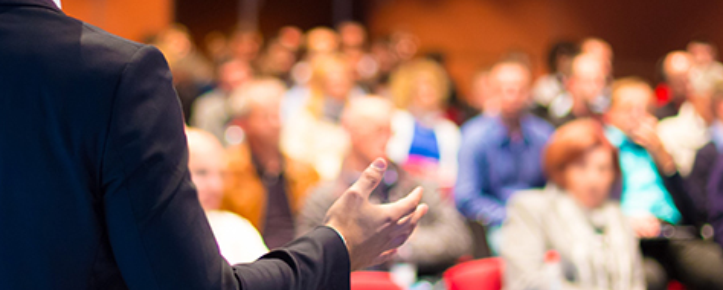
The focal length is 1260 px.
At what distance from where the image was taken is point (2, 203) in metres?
1.20

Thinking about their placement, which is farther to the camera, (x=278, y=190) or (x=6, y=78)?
(x=278, y=190)

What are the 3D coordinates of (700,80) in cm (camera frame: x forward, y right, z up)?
(790, 209, 40)

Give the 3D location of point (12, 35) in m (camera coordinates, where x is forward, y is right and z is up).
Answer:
(1.23, -0.34, 0.11)

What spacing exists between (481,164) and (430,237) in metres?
1.33

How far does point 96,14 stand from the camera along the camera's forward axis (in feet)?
45.6

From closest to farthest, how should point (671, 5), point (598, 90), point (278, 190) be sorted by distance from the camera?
point (278, 190), point (598, 90), point (671, 5)

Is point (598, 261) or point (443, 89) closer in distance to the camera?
point (598, 261)

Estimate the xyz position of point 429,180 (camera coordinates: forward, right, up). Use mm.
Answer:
(5431, 289, -153)

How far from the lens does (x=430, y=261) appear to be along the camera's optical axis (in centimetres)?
527

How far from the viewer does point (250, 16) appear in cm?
1502

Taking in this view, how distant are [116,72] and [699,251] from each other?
5.12 meters

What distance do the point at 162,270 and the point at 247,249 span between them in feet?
8.89

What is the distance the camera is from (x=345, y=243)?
1.37m

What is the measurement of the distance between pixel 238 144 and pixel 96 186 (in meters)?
4.48

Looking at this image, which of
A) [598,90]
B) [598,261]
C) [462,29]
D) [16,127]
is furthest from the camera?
[462,29]

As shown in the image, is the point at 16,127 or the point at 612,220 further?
the point at 612,220

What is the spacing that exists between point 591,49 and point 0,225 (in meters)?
8.49

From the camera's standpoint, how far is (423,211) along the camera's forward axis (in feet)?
4.65

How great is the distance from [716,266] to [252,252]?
279 cm

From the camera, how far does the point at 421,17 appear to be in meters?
14.8

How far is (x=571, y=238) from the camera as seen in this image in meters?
4.34

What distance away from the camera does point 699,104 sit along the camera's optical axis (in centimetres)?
765
